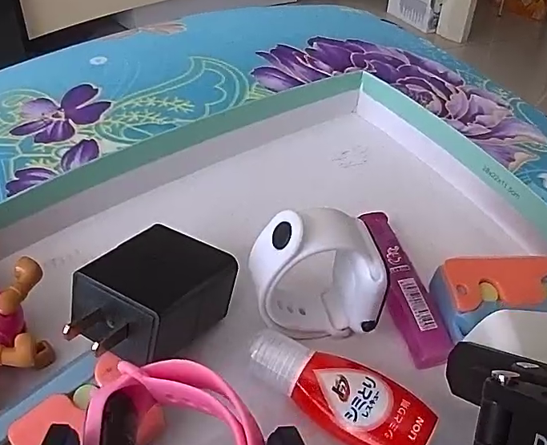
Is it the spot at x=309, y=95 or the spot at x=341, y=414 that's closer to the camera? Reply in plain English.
The nearer one is the spot at x=341, y=414.
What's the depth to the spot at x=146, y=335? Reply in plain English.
0.153m or so.
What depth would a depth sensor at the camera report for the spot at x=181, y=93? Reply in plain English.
It's about 0.323m away.
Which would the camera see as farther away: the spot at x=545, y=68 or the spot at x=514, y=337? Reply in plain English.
That would be the spot at x=545, y=68.
